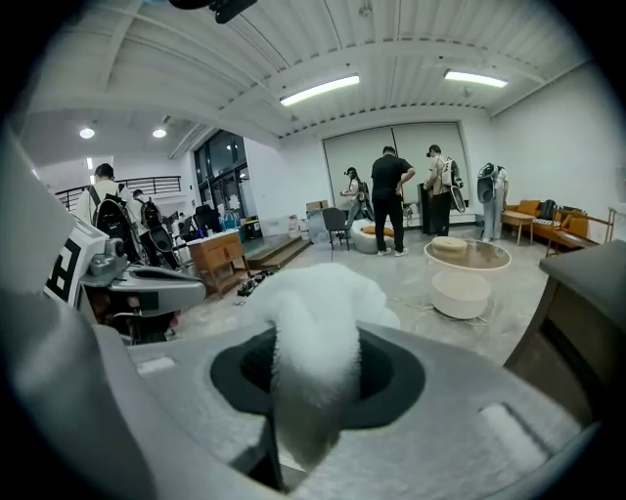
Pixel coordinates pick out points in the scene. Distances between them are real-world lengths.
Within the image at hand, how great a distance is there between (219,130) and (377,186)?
21.268ft

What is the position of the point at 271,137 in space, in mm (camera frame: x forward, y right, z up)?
(3116, -1099, 2683)

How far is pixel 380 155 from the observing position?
3.074 metres

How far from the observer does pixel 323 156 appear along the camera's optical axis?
11.017 feet

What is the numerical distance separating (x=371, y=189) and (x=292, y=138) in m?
2.446

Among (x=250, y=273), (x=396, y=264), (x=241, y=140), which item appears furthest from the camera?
(x=241, y=140)

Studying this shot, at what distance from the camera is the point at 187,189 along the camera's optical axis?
5484 mm

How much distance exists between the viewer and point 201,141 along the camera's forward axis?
4577 millimetres

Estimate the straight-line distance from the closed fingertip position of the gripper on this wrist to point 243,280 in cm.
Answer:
231.3

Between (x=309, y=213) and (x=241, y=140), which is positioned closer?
(x=309, y=213)

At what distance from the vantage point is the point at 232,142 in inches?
171.84

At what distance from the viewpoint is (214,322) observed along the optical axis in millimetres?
1184

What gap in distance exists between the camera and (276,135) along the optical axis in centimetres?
320.7

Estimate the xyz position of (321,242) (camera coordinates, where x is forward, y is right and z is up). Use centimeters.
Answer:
(345.4, 12.7, 6.6)

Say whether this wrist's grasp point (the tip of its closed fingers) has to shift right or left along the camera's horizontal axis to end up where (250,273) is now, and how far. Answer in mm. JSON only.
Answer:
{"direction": "left", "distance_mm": 1059}

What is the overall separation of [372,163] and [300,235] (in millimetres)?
2526

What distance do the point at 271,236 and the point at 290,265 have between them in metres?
2.085

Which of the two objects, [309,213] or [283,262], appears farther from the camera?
[309,213]

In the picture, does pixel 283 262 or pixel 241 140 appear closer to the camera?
pixel 283 262

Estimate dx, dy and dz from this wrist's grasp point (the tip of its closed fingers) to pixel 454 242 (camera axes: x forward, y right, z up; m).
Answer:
(0.598, 0.842, 0.070)

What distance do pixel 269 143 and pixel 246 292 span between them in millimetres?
3492

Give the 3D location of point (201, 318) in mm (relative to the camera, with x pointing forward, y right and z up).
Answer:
(1250, -1204, -778)

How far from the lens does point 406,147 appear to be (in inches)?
110.48

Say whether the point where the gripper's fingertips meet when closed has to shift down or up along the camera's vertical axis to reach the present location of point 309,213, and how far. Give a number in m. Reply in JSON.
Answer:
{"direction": "up", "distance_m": 0.788}

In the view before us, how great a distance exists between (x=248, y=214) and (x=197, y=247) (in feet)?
12.328

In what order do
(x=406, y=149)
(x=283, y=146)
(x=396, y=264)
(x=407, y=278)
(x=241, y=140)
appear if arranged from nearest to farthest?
(x=407, y=278) < (x=396, y=264) < (x=406, y=149) < (x=283, y=146) < (x=241, y=140)

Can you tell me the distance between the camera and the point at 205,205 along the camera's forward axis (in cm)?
277.4
